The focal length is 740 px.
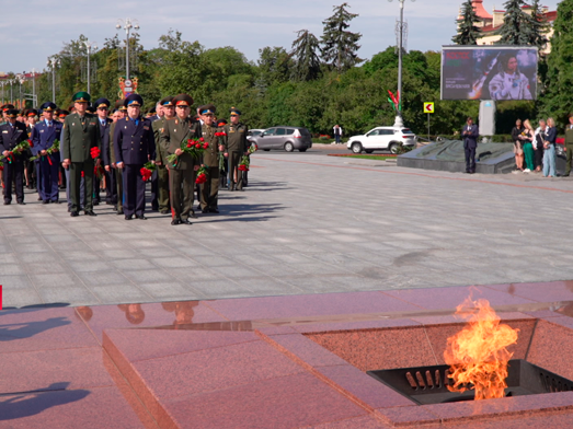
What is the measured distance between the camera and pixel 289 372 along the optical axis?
13.0 ft

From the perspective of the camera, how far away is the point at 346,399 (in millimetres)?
3564

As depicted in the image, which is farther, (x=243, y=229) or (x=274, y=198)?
(x=274, y=198)

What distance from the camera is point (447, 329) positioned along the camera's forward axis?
4874mm

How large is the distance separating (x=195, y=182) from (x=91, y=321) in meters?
6.39

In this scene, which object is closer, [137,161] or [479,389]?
[479,389]

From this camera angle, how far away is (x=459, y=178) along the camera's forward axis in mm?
22871

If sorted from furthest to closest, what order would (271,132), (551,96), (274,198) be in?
(551,96)
(271,132)
(274,198)

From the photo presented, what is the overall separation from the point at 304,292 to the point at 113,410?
305 centimetres

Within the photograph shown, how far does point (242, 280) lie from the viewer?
727 centimetres

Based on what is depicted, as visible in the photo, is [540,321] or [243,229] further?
[243,229]

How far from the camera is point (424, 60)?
6718 cm

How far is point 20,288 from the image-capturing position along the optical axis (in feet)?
22.5

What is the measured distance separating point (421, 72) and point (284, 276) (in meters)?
59.1

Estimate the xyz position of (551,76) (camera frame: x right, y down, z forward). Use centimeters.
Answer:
(2039, -1066, 5705)

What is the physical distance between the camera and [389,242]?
9.83m

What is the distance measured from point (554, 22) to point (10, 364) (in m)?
61.9

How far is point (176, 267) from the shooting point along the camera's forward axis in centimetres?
793

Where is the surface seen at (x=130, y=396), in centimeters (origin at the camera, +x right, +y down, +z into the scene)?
(-87, 102, 413)

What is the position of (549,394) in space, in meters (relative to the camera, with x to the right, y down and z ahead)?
(1.27, 0.87, 3.59)

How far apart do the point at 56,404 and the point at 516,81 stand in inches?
1525

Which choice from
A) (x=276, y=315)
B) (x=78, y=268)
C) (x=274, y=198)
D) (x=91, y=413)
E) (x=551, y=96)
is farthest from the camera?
(x=551, y=96)

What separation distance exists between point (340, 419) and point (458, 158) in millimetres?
24469
